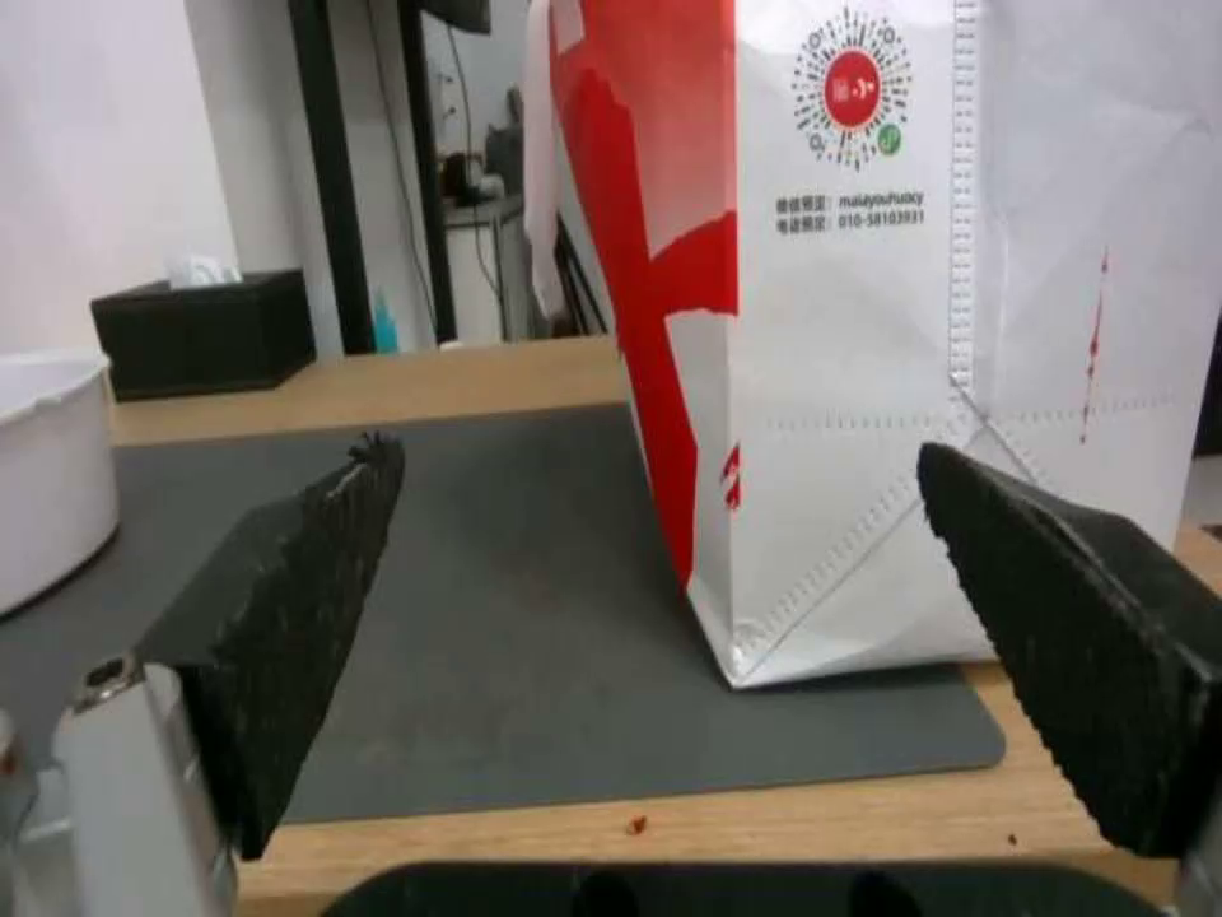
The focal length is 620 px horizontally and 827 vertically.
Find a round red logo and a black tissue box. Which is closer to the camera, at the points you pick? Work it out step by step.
Round red logo: at (850, 87), depth ≈ 24.1 cm
Black tissue box: at (231, 335), depth ≈ 73.2 cm
Compare the depths: 24.1 < 73.2
Closer to the camera: round red logo
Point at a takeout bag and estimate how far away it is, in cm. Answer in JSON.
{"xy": [872, 231], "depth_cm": 24.7}
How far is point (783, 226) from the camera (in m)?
0.250
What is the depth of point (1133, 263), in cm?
24.4
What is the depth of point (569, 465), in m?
0.509
